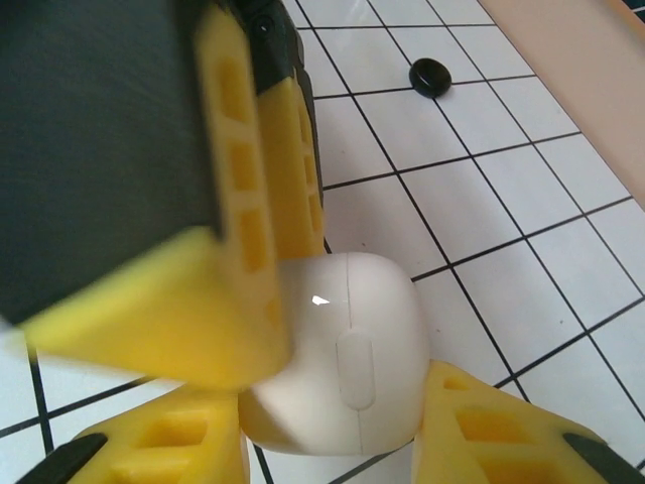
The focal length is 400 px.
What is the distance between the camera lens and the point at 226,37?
0.206 feet

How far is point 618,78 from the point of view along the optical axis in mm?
458

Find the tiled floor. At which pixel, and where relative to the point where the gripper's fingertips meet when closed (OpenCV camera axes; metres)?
(524, 282), offset (0.181, -0.001, 0.264)

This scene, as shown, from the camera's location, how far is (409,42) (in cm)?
47.7

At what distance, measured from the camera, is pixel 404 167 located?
0.378 meters

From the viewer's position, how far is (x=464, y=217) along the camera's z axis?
37.2cm

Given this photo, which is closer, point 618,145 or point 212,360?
point 212,360

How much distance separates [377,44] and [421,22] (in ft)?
0.325

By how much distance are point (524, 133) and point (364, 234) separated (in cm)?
27.3

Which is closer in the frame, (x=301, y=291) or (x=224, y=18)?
(x=224, y=18)

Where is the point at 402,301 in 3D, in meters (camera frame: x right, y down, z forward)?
(0.017, 0.012, 0.084)

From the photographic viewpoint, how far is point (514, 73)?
0.518 meters

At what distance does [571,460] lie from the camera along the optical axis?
5.5 cm

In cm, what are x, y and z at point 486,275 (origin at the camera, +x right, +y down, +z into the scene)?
(14.4, 2.6, 34.8)

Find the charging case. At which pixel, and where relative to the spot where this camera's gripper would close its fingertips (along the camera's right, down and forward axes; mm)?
(343, 363), offset (2, -11, -13)

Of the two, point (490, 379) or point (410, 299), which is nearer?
point (410, 299)

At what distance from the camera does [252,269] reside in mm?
67

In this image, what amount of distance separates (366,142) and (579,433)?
0.341 meters

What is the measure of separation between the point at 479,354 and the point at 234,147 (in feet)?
0.981
